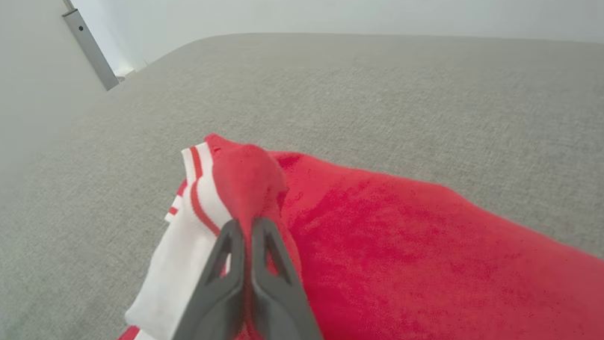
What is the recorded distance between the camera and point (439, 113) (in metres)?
0.258

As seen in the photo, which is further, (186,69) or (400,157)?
(186,69)

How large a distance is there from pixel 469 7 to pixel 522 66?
290mm

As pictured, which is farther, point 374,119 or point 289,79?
point 289,79

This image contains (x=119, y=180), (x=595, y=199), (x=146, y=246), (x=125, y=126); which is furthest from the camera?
(x=125, y=126)

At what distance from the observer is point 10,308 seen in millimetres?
223

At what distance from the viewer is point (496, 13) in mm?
517

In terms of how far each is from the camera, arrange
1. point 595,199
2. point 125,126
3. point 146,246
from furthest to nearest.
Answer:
1. point 125,126
2. point 146,246
3. point 595,199

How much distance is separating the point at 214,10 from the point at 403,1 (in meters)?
0.390

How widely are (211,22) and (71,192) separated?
59.2cm

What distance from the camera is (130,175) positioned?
0.957ft

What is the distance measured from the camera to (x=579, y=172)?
0.191 metres

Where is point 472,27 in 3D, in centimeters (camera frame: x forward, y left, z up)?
(53.9, -22.6, 18.7)

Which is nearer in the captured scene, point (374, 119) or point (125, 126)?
point (374, 119)

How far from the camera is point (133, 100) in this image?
0.438 m

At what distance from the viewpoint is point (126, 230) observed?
242mm

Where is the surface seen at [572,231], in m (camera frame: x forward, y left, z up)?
(0.166, -0.117, -0.027)

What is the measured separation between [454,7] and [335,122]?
0.369m

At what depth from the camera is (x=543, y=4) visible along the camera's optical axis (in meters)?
0.485

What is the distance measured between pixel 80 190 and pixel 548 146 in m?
0.336

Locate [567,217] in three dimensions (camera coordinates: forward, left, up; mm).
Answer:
(172, -118, -22)

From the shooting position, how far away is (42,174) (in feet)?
1.166

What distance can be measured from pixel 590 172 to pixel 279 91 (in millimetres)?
229
